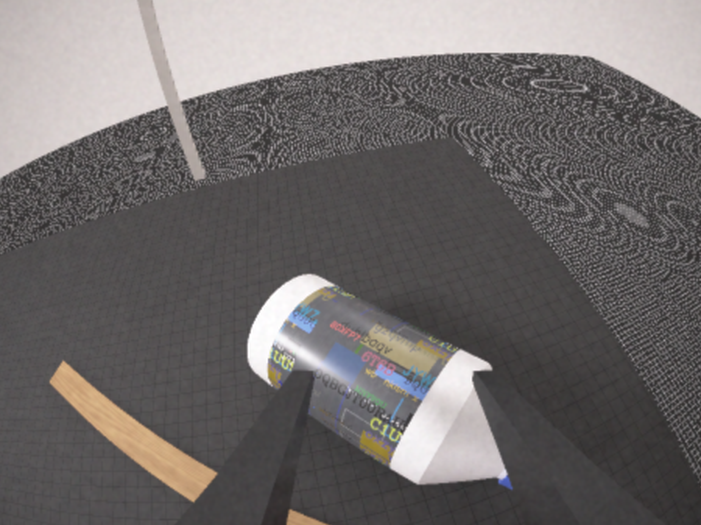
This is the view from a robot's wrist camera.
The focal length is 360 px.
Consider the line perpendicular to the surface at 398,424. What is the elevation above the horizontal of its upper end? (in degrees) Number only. 51
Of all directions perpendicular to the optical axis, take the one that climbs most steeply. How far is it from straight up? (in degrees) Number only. 46
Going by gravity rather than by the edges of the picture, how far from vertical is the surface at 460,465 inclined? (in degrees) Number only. 29
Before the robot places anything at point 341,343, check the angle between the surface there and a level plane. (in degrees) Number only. 9
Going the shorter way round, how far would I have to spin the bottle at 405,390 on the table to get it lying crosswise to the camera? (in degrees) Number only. 37
